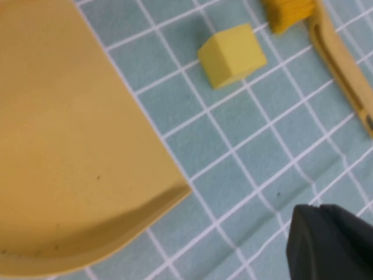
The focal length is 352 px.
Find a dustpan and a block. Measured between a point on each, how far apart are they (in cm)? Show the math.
Dustpan: pixel (70, 146), depth ≈ 25.1 cm
Block: pixel (233, 55), depth ≈ 27.5 cm
Gap across the image ≈ 13.8 cm
Depth gap = 27.5 − 25.1 = 2.4 cm
Distance = √(gap across the image² + depth gap²) = √(13.8² + 2.4²) = 14.0 cm
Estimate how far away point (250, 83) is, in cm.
31.9
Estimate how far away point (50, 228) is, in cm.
23.6
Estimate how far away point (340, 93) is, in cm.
35.4
